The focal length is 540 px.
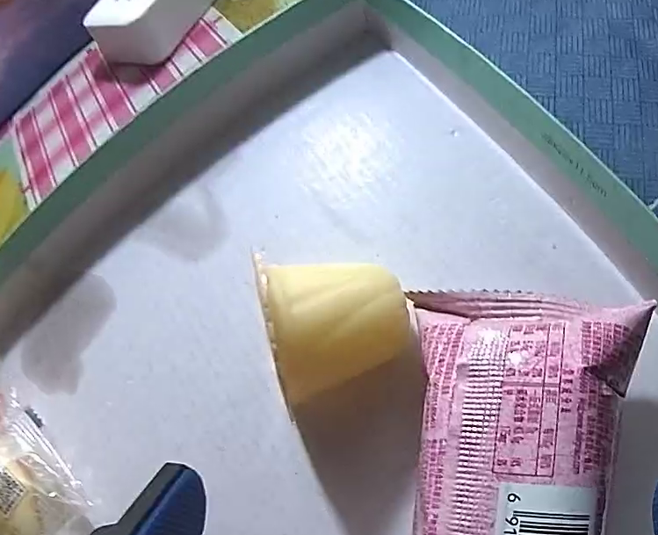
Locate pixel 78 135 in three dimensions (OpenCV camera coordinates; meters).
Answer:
(-0.128, -0.067, 0.246)

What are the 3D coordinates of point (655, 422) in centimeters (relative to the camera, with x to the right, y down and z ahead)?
(9.0, 4.3, 12.5)

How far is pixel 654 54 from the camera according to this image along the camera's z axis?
169mm

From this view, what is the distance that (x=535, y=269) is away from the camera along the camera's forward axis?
0.499ft

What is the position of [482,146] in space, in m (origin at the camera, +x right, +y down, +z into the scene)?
(0.050, -0.041, 0.173)

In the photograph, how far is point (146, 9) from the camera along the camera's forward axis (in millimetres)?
220

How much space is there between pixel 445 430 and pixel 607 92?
0.137m

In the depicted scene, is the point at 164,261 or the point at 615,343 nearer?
the point at 615,343

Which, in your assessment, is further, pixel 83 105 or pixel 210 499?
pixel 83 105

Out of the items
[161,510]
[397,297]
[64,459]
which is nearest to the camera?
[161,510]

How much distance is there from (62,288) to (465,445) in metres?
0.176

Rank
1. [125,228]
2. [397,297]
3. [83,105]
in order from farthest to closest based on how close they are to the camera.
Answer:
[83,105] > [125,228] > [397,297]

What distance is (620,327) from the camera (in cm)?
10.5

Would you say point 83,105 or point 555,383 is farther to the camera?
point 83,105

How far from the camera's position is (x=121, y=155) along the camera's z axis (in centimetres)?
19.4

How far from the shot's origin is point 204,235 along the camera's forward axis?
192 mm

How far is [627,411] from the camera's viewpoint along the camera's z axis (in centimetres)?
12.9

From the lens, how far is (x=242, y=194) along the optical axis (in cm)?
19.3

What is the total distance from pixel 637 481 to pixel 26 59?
0.350m

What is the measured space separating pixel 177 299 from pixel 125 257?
0.034 metres

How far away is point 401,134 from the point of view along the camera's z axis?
0.601 ft

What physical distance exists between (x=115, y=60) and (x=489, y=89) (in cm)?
19.8

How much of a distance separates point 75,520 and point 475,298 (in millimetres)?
162
